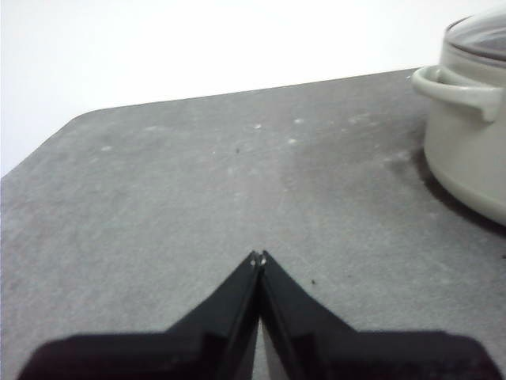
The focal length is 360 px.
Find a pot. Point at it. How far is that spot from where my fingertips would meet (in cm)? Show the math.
Where the fingertips would meet: pixel (261, 276), depth ≈ 12.3 cm
Pot: pixel (474, 135), depth ≈ 27.3 cm
Forward = object depth − fingertip depth = 27.3 − 12.3 = 15.0 cm
Right of the fingertips ≈ 16.2 cm
Down from the fingertips ≈ -7.1 cm
Distance = √(forward² + right² + down²) = √(15.0² + 16.2² + (-7.1)²) = 23.2 cm
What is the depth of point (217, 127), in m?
0.580
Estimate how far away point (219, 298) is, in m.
0.094
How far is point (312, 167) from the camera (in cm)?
42.9
